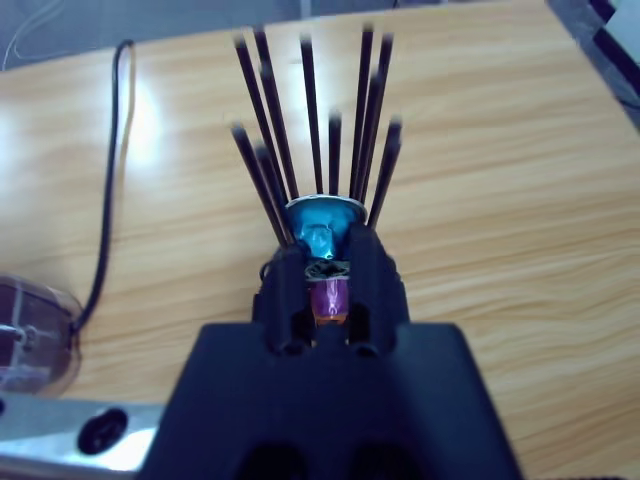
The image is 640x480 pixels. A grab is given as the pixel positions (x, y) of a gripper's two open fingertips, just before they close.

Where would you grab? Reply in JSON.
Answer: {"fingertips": [[291, 148], [336, 146]]}

